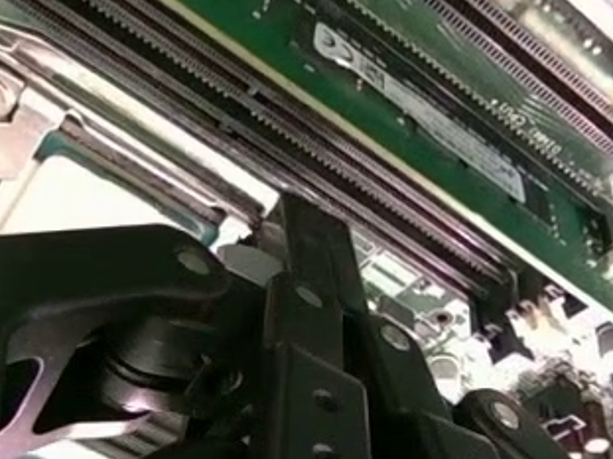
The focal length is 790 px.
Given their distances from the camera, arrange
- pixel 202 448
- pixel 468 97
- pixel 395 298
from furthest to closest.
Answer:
pixel 395 298
pixel 468 97
pixel 202 448

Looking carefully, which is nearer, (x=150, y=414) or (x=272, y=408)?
(x=272, y=408)

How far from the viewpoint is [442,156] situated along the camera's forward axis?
0.434 ft

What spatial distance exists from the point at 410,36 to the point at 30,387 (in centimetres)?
9.2

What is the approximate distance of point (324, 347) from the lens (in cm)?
10.4

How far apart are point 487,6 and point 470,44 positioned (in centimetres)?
1.5

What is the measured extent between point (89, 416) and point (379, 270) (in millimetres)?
96

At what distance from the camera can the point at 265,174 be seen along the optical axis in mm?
165

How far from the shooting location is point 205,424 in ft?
0.33

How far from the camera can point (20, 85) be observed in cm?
15.3

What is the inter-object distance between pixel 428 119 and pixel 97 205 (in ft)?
0.24

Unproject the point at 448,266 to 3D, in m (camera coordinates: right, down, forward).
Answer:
(0.031, 0.008, 0.174)

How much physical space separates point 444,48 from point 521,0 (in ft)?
0.27

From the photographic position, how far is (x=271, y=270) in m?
0.13

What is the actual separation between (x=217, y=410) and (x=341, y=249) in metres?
0.05

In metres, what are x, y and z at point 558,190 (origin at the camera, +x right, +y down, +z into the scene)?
(0.048, -0.007, 0.156)

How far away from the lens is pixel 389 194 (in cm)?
16.3

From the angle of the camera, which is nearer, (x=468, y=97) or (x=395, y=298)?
(x=468, y=97)

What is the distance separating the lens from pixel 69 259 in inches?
3.81

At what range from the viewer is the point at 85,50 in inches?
5.83

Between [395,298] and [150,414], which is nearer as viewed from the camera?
[150,414]

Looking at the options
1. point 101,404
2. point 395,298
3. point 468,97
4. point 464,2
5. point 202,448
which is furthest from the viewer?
point 395,298

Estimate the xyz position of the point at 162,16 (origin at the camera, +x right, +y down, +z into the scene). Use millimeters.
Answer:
(-26, -38, 141)
